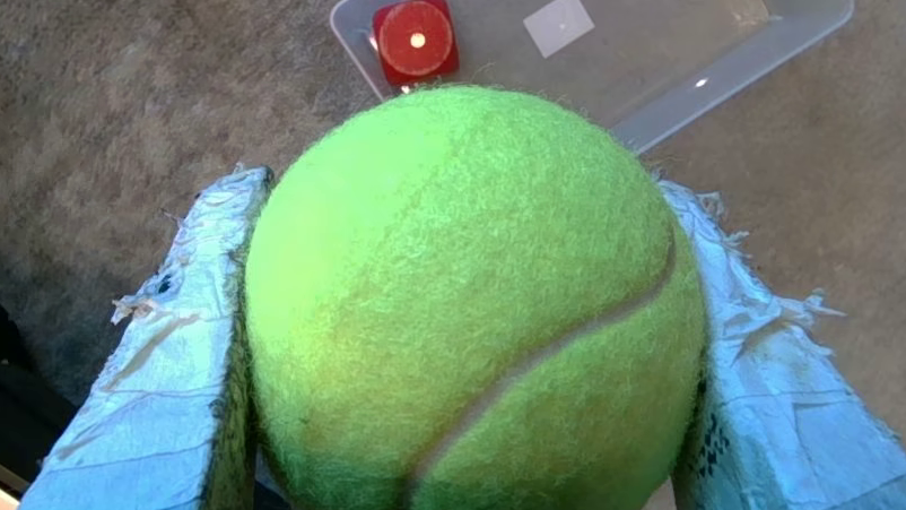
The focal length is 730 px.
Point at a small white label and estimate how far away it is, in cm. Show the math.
Pixel: (560, 22)
Edge pixels: (533, 39), (584, 8)
Apparent size = √((584 − 533)² + (39 − 8)²) = 60 px
Actual size ≈ 4.1 cm
Distance from the camera = focal length × actual size ÷ apparent size = 730 × 4.1 ÷ 60 = 49.9 cm
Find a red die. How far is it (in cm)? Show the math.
Pixel: (415, 35)
Edge pixels: (378, 49), (453, 30)
Apparent size = √((453 − 378)² + (49 − 30)²) = 77 px
Actual size ≈ 4.9 cm
Distance from the camera = focal length × actual size ÷ apparent size = 730 × 4.9 ÷ 77 = 46.5 cm
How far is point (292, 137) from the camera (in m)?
0.53
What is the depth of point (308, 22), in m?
0.51
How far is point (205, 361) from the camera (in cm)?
9.0
